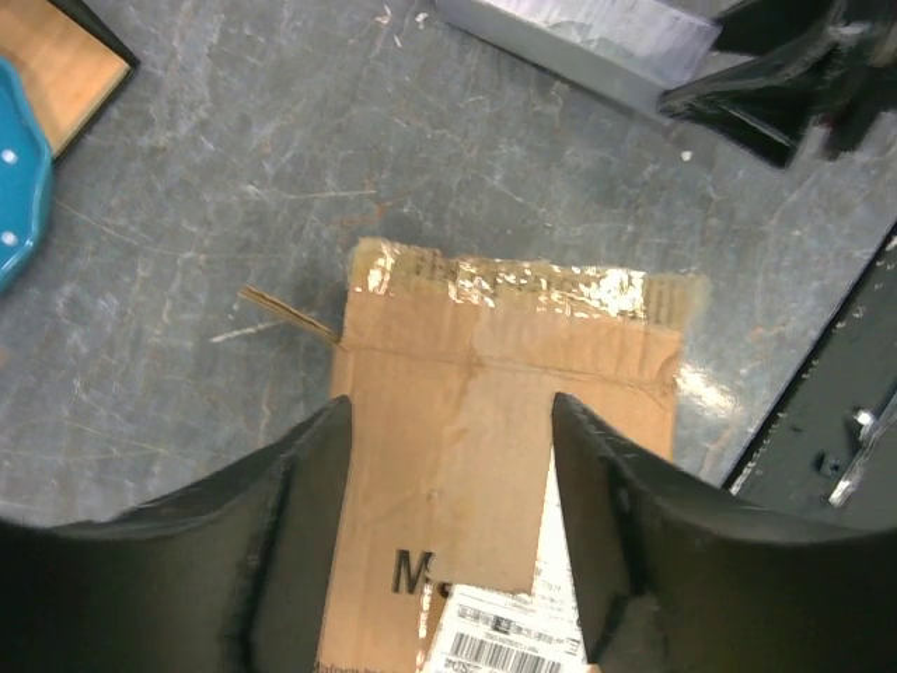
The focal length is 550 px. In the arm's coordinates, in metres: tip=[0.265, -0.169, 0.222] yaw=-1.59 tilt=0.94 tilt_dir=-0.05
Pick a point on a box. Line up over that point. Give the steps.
Box: pixel (456, 351)
Going straight down, the gripper lands at: (444, 392)
Offset right in the image ≈ 0.006 m
Offset up in the image ≈ 0.019 m
Image right, in the arm's axes = (cos(yaw), sin(yaw)) = (cos(-1.59), sin(-1.59)) = (-0.019, -1.000)
Image up, in the arm's axes = (-sin(yaw), cos(yaw)) = (1.000, -0.019)
Move = offset right · image right + offset up · image up = 0.006 · (-0.019, -1.000) + 0.019 · (1.000, -0.019) = (0.019, -0.006) m
Goal = tip + move = (0.265, -0.169) + (0.019, -0.006) = (0.284, -0.175) m
Distance to move = √(0.019² + (-0.006)²) = 0.01992 m
Lined up before moving (within 0.02 m)? 0.01992 < 0.02, so yes
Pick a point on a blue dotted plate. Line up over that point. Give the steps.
Blue dotted plate: pixel (25, 157)
Going straight down, the gripper lands at: (444, 392)
Offset right in the image ≈ -0.245 m
Offset up in the image ≈ 0.137 m
Image right, in the arm's axes = (cos(yaw), sin(yaw)) = (cos(-1.59), sin(-1.59)) = (-0.019, -1.000)
Image up, in the arm's axes = (-sin(yaw), cos(yaw)) = (1.000, -0.019)
Move = offset right · image right + offset up · image up = -0.245 · (-0.019, -1.000) + 0.137 · (1.000, -0.019) = (0.142, 0.242) m
Goal = tip + move = (0.265, -0.169) + (0.142, 0.242) = (0.407, 0.073) m
Distance to move = √(0.142² + 0.242²) = 0.281 m
Lined up before moving (within 0.02 m)? 0.281 ≥ 0.02, so no
